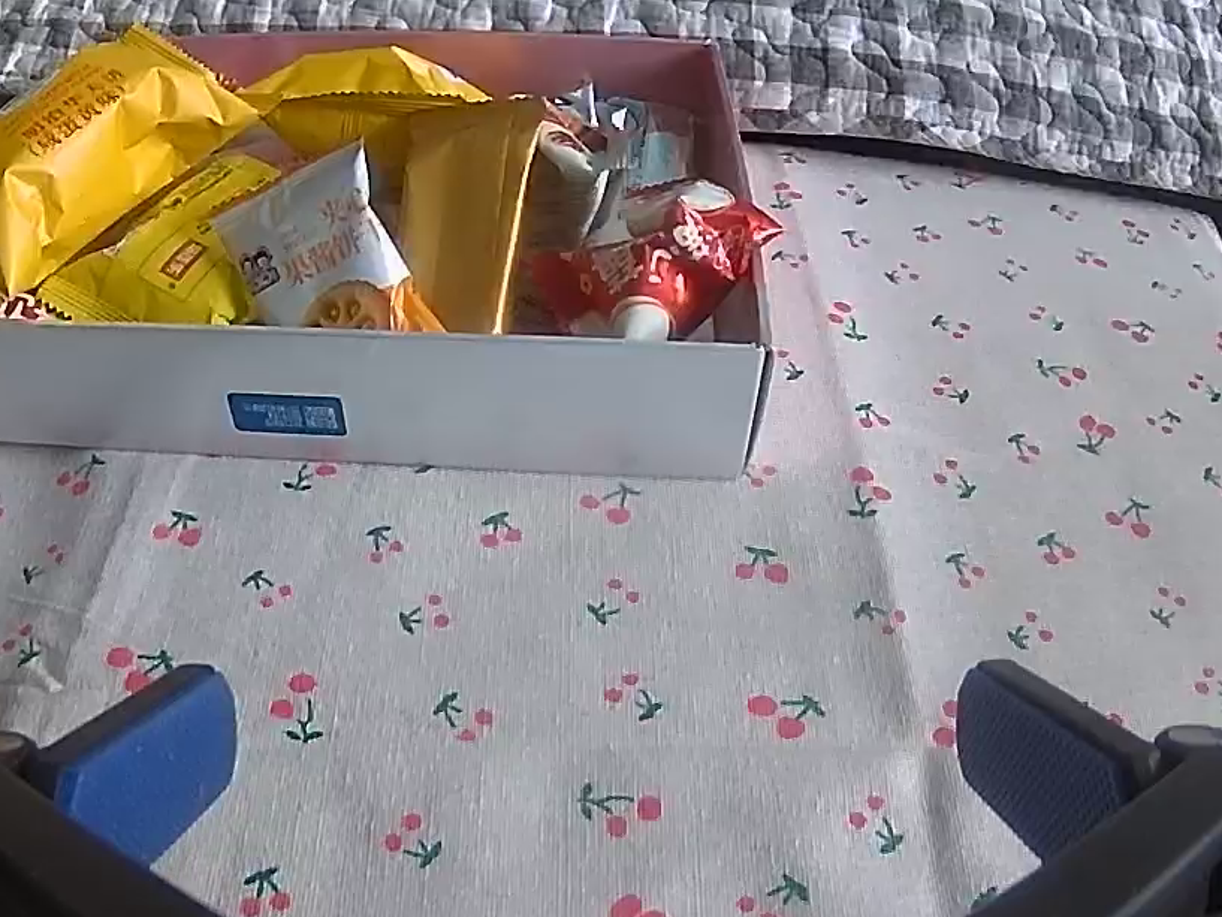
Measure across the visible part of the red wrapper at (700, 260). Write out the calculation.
Actual span ≈ 6.8 cm
Endpoints: (557, 315), (779, 231)
Span in pixels = √((779 − 557)² + (315 − 231)²) = 237 px
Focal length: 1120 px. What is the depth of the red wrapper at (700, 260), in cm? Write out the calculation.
Depth = focal length × actual span ÷ span in pixels = 1120 × 6.8 ÷ 237 = 32.1 cm
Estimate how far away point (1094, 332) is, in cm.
37.0
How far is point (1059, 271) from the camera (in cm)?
39.9
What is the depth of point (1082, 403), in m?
0.341
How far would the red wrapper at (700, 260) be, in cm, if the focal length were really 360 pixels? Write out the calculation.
Depth = focal length × actual span ÷ span in pixels = 360 × 6.8 ÷ 237 = 10.3 cm
